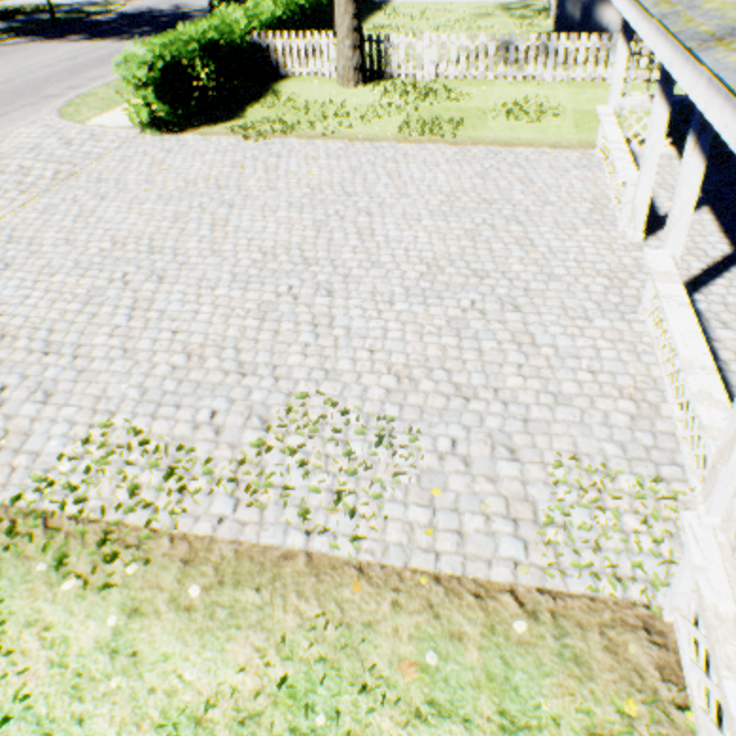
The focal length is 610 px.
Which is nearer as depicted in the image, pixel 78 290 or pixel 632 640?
pixel 632 640

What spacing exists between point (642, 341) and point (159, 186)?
9.00 metres

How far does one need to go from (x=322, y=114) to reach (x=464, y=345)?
9759 millimetres

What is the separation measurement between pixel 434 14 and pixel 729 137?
2760 centimetres

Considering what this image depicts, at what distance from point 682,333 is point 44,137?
563 inches

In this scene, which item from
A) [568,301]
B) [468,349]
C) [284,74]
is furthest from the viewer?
[284,74]

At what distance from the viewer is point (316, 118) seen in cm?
1442

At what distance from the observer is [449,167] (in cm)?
1157

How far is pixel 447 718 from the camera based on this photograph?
4.19m

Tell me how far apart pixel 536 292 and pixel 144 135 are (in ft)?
34.5

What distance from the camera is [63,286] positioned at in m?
8.65

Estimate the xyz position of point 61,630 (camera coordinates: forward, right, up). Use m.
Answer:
(4.80, -2.24, -1.89)

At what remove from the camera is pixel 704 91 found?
3989 mm

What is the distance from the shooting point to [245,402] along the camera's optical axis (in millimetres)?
6600

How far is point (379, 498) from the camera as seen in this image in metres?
5.54

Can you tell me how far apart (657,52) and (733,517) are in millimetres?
4308

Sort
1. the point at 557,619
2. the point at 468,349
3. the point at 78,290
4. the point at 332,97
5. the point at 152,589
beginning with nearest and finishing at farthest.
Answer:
the point at 557,619, the point at 152,589, the point at 468,349, the point at 78,290, the point at 332,97

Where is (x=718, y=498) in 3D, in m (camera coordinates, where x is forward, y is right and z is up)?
(3.71, 2.13, -0.77)

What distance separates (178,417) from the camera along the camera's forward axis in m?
6.47

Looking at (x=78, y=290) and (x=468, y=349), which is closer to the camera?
(x=468, y=349)

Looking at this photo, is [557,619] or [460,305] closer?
[557,619]

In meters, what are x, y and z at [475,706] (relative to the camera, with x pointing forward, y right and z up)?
(4.22, 0.72, -2.19)

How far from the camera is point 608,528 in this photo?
17.0 ft
